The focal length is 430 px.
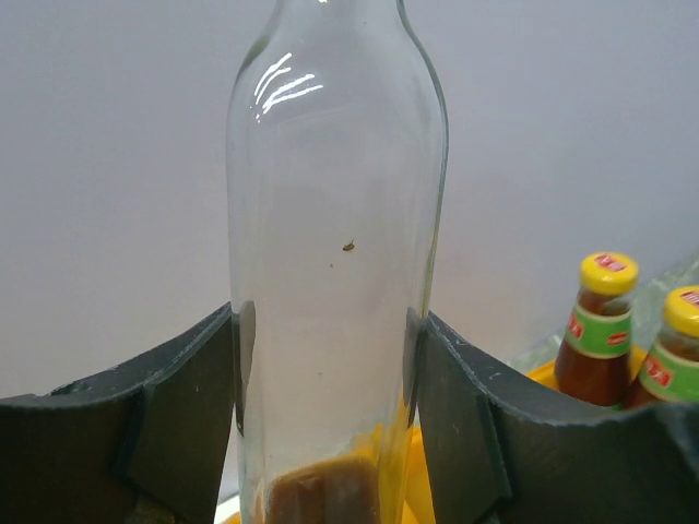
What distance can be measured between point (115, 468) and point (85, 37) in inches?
8.85

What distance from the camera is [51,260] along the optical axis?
0.249 m

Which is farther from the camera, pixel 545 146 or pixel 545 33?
pixel 545 146

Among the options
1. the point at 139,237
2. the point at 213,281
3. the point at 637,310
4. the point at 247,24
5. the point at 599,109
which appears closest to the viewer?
the point at 247,24

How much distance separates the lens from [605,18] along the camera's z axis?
32.6cm

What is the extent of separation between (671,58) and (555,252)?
0.636 feet

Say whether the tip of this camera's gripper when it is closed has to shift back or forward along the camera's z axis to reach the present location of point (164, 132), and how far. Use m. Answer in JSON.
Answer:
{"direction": "forward", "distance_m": 0.094}

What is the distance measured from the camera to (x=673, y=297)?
241 millimetres

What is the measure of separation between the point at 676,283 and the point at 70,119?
0.623 meters

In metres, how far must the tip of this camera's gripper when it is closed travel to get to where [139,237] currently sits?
0.174

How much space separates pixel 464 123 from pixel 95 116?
24.5 centimetres

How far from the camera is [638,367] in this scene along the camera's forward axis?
0.966ft

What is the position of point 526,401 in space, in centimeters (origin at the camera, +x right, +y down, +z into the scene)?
(3.0, 2.3, 7.1)

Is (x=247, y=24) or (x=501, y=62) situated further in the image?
(x=501, y=62)

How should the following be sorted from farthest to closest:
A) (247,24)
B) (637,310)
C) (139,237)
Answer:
(637,310) > (139,237) > (247,24)

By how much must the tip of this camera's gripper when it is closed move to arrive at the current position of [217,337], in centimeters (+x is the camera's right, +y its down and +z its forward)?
(-2.8, 0.1, -4.0)

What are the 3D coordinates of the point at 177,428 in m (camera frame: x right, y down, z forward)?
(-0.033, 0.032, 0.083)

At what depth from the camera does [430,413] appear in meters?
0.106

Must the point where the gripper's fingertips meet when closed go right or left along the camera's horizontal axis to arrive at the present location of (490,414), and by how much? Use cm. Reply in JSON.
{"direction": "right", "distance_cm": 2.8}

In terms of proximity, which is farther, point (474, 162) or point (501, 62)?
point (474, 162)

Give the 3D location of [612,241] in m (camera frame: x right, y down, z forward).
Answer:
(0.286, -0.025, 0.459)

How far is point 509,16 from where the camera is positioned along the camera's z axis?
0.972 feet

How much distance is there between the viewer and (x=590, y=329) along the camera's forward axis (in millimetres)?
288

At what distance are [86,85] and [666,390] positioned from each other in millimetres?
368

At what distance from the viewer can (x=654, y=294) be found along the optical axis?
1.653 feet

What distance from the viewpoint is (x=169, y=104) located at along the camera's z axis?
0.781 feet

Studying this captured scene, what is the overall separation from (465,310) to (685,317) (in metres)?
0.198
